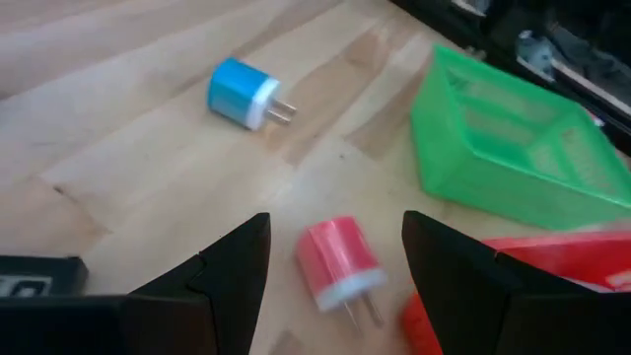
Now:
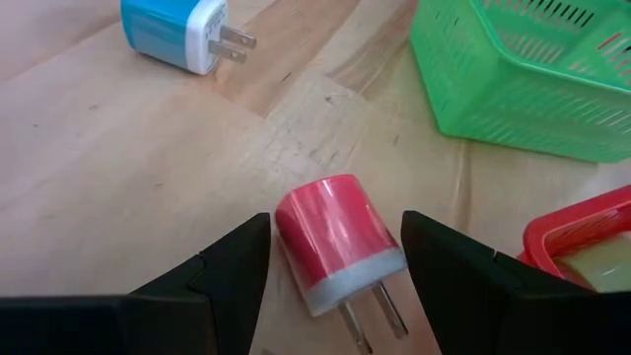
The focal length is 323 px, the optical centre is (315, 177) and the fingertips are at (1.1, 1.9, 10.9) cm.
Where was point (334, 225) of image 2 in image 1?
[338, 250]
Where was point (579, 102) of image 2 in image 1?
[525, 184]
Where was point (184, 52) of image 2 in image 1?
[246, 115]
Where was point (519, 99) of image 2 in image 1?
[482, 176]
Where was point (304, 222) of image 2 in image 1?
[318, 246]
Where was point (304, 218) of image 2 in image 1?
[318, 243]
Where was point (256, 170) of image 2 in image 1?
[286, 205]
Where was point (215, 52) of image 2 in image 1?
[266, 116]
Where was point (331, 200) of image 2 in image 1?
[335, 233]
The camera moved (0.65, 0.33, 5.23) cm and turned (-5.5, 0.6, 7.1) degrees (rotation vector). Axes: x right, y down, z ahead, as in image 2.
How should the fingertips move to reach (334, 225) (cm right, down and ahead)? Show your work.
In image 1: (338, 250)
Lens distortion: small
Without the rotation = (338, 250) rotated by (5.5, -0.6, -7.1) degrees = (341, 215)
Shift in y = 215 - 225 = -10 px
Pixels from centre = 215 - 177 = 38 px
Depth = (focal length × move down - pixels from centre × move ahead) / shift = (323 × 0.33 - 38 × 5.23) / (-10) = (106.59 - 198.74) / (-10) = -92.15 / (-10) = 9.2 cm
Right of the camera = (x - centre x) × depth / focal length = (334 - 315) × 9.2 / 323 = 0.5 cm
Down from the camera = (y - centre y) × depth / focal length = (225 - 177) × 9.2 / 323 = 1.4 cm
From the fingertips = (right, down, depth) - fingertips = (0.5, 1.4, 9.2) - (1.1, 1.9, 10.9) = (-0.6, -0.5, -1.7) cm
Would the fingertips close on that exact spot? maybe
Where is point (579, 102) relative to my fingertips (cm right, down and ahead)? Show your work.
In image 1: (525, 184)
Lens distortion: small
Without the rotation = (525, 184) rotated by (5.5, -0.6, -7.1) degrees = (519, 127)
Shift in x = 519 - 579 = -60 px
Pixels from centre = 519 - 315 = 204 px
Depth = (focal length × move right - pixels from centre × move ahead) / shift = (323 × 0.65 - 204 × 5.23) / (-60) = (209.95 - 1066.92) / (-60) = -856.97 / (-60) = 14.3 cm
Right of the camera ≈ 11.9 cm
Down from the camera ≈ -3.4 cm
From the fingertips = (right, down, depth) - fingertips = (11.9, -3.4, 14.3) - (1.1, 1.9, 10.9) = (10.8, -5.3, 3.4) cm
Would the fingertips close on that exact spot? no
